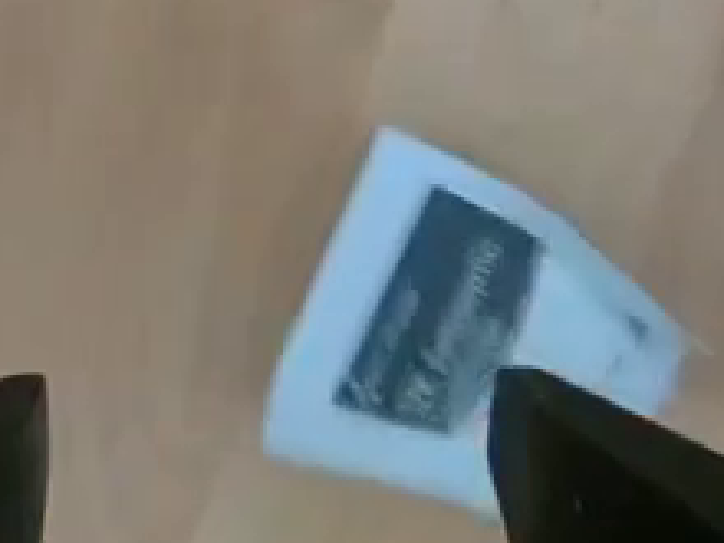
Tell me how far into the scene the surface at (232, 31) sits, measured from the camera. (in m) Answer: Somewhere near 0.144 m.
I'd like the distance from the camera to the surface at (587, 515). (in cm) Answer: About 9.0 cm.
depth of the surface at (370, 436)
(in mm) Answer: Roughly 161 mm from the viewpoint.
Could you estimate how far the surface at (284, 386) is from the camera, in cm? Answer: It's about 15.6 cm away.
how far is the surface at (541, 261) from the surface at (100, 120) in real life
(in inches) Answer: Roughly 2.6 in in a straight line.
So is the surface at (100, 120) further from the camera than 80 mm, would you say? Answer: yes
